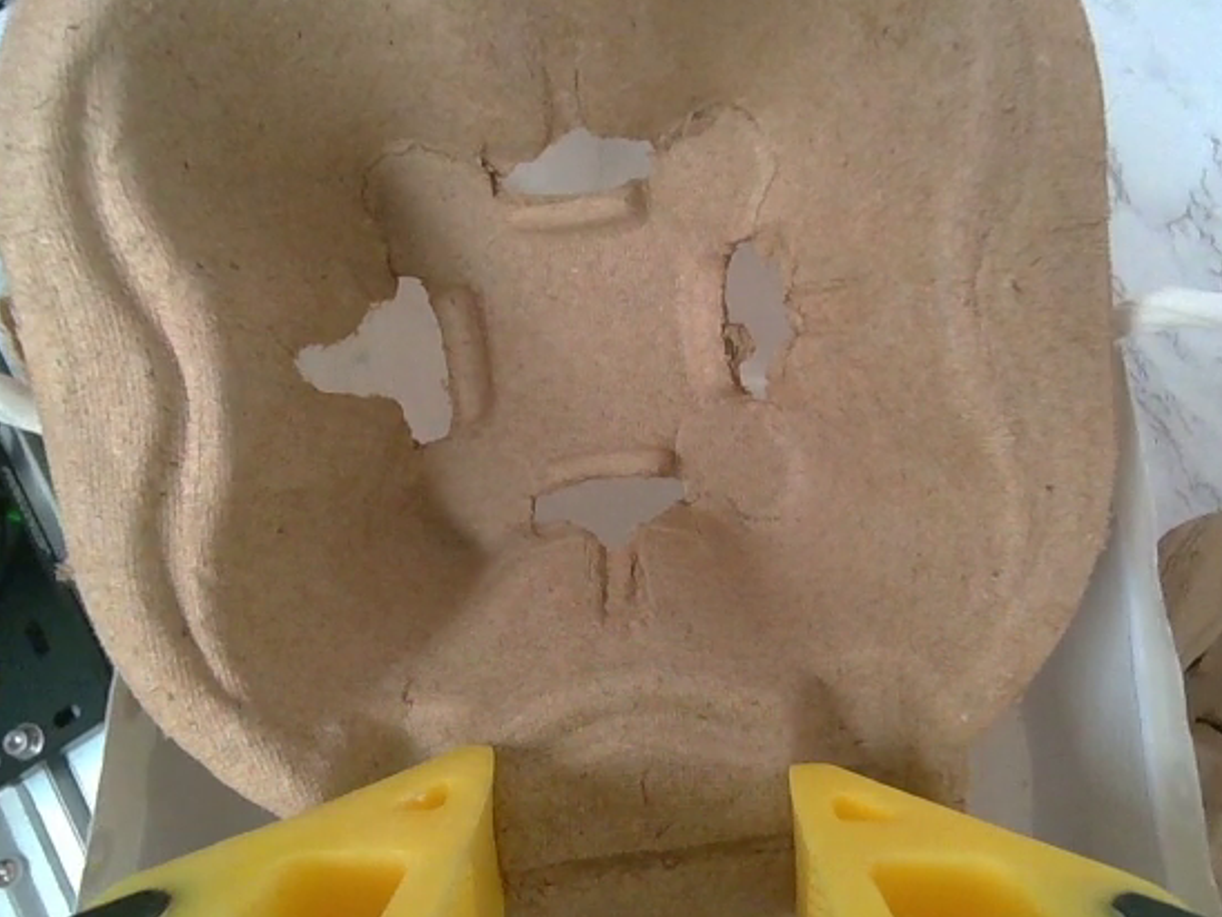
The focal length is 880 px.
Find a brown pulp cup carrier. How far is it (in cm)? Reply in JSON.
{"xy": [574, 324], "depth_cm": 12.1}
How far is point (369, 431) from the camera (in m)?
0.108
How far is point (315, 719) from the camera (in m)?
0.092
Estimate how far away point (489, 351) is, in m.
0.121
